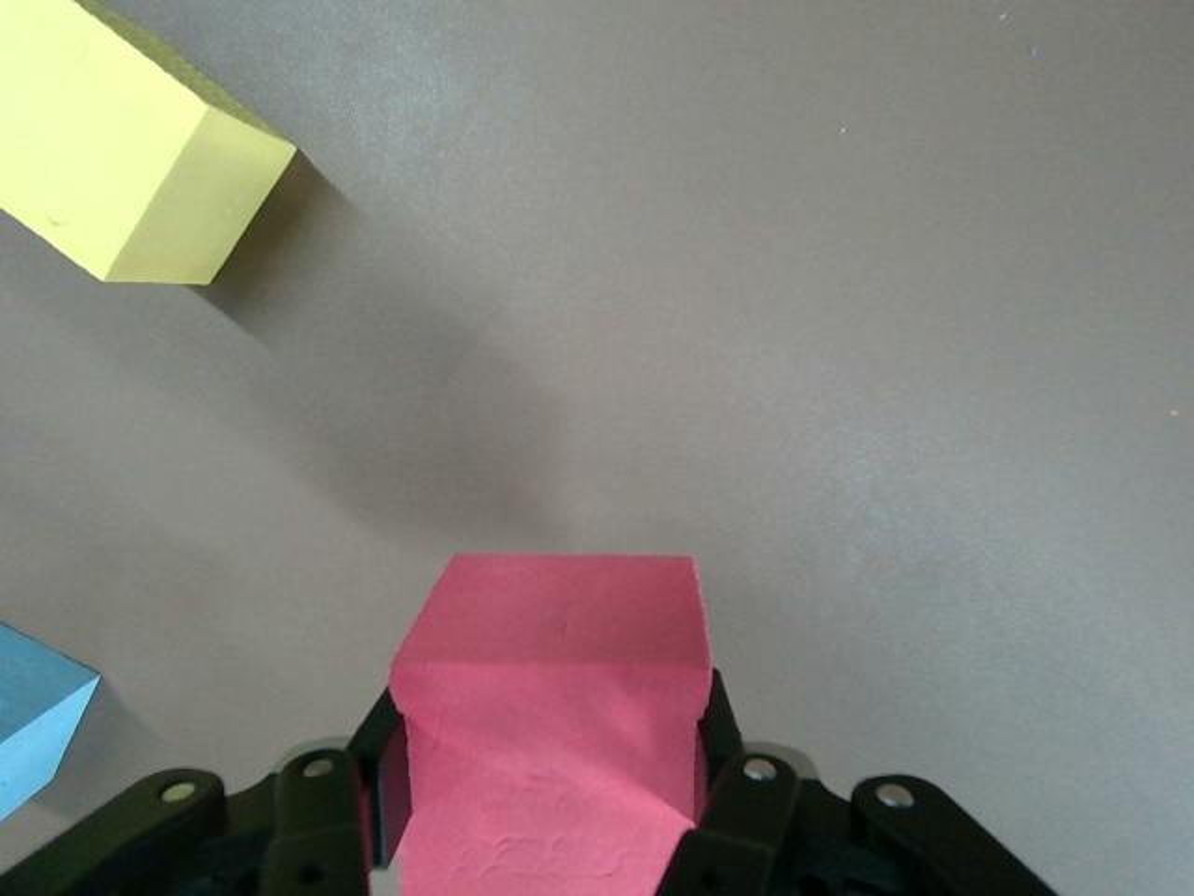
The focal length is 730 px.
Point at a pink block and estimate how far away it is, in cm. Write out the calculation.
Position in the image: (549, 676)
Endpoints: (407, 725), (696, 725)
Size in pixels = 696 − 407 = 289 px
Actual size ≈ 5.5 cm
Depth = focal length × actual size ÷ size in pixels = 730 × 5.5 ÷ 289 = 13.9 cm
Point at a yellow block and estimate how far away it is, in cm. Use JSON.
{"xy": [135, 163], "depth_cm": 20.5}
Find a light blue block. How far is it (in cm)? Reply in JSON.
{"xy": [47, 689], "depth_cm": 28.7}
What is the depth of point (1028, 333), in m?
0.272
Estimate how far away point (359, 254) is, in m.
0.268
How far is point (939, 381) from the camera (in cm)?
27.6
